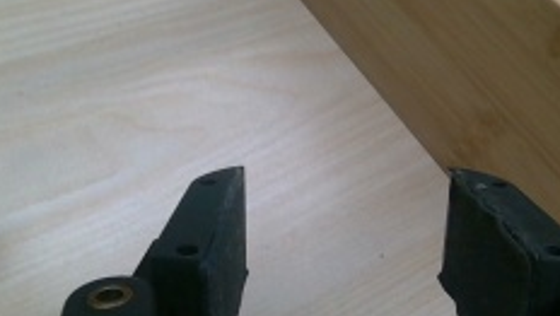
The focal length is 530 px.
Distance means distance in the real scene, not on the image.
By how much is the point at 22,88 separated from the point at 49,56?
0.055 feet

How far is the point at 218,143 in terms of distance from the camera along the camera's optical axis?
0.601ft

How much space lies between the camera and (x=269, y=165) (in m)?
0.18

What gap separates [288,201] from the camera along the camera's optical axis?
173 mm

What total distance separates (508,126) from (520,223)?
0.268 feet

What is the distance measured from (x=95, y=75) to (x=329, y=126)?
87mm

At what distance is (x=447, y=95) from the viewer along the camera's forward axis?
17.1cm

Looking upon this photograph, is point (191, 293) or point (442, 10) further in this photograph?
point (442, 10)

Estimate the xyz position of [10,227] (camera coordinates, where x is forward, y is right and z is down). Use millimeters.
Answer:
(157, -79, 21)

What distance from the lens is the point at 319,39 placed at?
21.9 cm

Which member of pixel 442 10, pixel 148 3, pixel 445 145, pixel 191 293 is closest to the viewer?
pixel 191 293

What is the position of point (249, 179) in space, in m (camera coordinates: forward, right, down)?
(0.176, -0.010, 0.007)

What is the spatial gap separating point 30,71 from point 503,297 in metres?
0.17

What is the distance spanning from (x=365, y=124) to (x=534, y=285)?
128 millimetres

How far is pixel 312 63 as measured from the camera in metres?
0.21

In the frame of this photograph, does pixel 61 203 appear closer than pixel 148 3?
Yes

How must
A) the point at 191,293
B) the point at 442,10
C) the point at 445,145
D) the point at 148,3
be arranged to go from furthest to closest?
the point at 148,3 → the point at 445,145 → the point at 442,10 → the point at 191,293

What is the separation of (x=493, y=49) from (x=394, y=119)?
0.06 m

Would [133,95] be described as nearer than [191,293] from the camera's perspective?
No

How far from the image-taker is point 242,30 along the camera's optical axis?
0.712ft

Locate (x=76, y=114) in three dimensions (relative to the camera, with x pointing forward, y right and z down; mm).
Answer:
(183, -69, -15)

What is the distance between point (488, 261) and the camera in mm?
83

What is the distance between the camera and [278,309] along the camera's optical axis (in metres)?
0.15
